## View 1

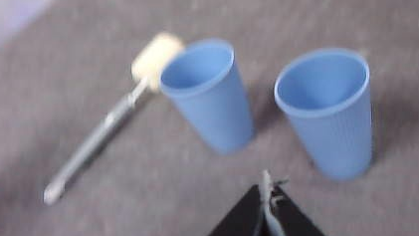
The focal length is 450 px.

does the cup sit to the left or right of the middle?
right

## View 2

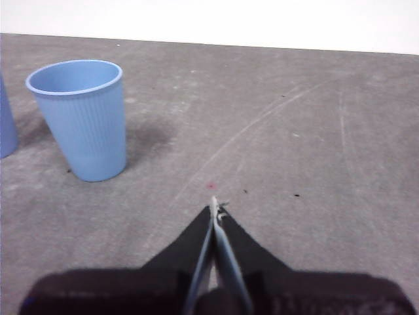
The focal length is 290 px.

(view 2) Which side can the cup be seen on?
left

